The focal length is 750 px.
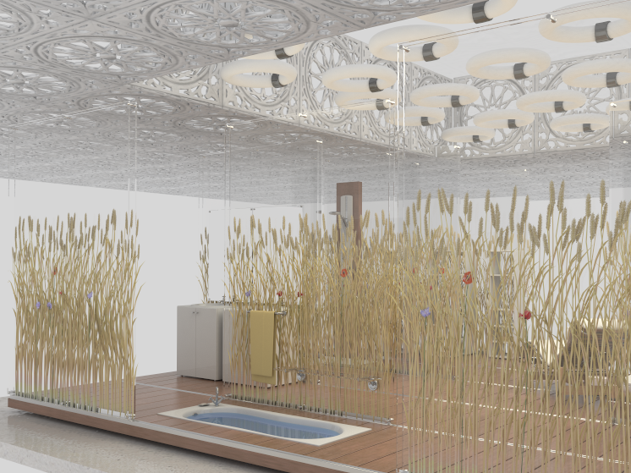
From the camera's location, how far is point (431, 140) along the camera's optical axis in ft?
14.5

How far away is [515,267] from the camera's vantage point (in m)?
4.10

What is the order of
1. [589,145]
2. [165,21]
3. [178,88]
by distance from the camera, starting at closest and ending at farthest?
[589,145] → [165,21] → [178,88]

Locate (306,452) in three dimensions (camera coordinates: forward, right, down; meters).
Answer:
(5.08, -0.06, 1.47)

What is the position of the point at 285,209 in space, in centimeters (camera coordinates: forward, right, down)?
(666, -27, -24)

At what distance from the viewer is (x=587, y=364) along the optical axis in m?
3.87

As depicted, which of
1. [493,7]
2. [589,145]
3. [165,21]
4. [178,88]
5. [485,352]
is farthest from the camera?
[178,88]

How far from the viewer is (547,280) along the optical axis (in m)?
4.00

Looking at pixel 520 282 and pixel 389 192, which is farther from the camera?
pixel 389 192

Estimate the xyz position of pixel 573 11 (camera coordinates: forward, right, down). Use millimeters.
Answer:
(3972, 1318, -1150)

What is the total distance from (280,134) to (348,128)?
73cm

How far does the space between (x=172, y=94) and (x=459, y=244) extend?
3535 mm

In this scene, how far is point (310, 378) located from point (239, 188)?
188 cm

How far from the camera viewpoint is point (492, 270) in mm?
4178

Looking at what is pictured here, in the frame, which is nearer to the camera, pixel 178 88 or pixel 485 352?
pixel 485 352

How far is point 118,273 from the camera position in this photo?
6086 mm

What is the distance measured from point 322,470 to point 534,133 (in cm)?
246

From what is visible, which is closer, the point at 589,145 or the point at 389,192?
the point at 589,145

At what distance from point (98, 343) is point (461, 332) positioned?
130 inches

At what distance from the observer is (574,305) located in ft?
12.8

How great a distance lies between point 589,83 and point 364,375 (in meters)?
3.08

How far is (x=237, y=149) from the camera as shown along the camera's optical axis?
703 centimetres

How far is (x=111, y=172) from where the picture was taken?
618 centimetres
